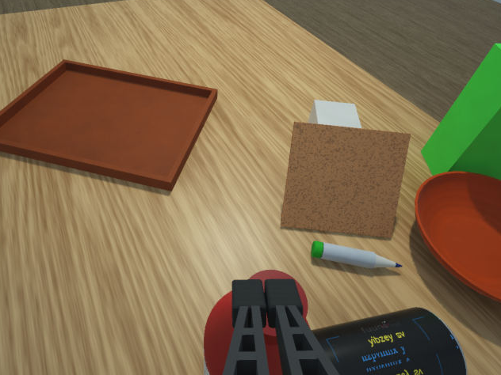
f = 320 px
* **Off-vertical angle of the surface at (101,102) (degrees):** 90
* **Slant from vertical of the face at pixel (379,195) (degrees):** 40
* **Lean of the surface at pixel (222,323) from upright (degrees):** 27
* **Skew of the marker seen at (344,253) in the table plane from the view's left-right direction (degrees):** 9
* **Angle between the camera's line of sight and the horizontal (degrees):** 49
